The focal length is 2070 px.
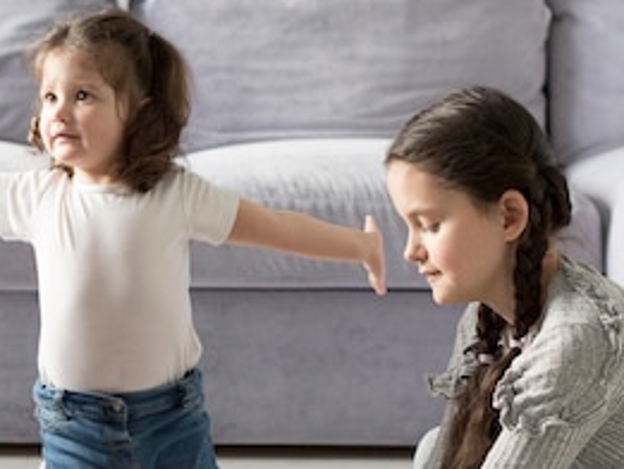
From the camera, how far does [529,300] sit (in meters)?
2.18

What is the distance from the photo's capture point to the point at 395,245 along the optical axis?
3.13 meters

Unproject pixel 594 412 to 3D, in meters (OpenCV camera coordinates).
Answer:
(0.28, 0.18, 2.09)

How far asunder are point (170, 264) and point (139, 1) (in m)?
1.47

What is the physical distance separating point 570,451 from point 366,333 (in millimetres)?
1099

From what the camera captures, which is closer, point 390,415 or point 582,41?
point 390,415

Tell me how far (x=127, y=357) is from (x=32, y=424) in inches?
31.3

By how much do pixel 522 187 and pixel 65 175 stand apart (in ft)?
2.09

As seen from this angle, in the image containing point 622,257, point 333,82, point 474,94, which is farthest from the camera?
point 333,82

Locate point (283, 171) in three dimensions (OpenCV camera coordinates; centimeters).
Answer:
(-4, -10, 321)

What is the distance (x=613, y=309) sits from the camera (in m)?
2.14

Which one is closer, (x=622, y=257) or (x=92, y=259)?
(x=92, y=259)

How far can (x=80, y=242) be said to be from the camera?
2.44 m

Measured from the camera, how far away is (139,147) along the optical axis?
96.3 inches

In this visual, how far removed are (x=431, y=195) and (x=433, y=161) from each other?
4 cm

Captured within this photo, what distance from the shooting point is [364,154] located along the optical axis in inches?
132

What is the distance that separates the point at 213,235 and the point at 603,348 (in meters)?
0.57

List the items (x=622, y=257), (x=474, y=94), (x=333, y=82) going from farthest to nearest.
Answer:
(x=333, y=82), (x=622, y=257), (x=474, y=94)

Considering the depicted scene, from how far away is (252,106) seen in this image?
367 centimetres

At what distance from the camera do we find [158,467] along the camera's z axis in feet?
8.12

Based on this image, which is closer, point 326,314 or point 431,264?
point 431,264

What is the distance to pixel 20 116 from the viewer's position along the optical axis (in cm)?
363

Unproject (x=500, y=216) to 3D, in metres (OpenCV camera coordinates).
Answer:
(0.19, -0.02, 2.15)
